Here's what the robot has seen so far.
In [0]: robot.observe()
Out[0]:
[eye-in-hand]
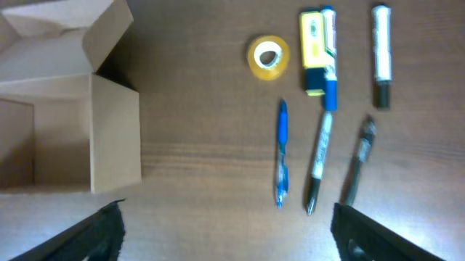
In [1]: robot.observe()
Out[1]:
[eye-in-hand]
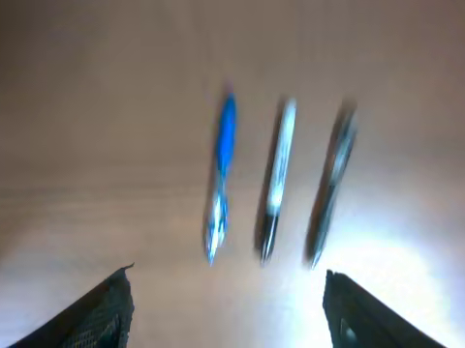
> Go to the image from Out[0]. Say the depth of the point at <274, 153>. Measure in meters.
0.326 metres.
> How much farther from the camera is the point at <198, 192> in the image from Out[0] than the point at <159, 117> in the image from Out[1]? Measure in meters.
0.045 metres.
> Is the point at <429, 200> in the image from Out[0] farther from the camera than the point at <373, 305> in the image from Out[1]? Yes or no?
Yes.
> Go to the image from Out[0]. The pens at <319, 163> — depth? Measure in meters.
0.306 metres.
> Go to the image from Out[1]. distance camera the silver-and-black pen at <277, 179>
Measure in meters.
0.298 metres.
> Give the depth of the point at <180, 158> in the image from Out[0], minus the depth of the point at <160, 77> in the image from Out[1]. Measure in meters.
0.054 metres.
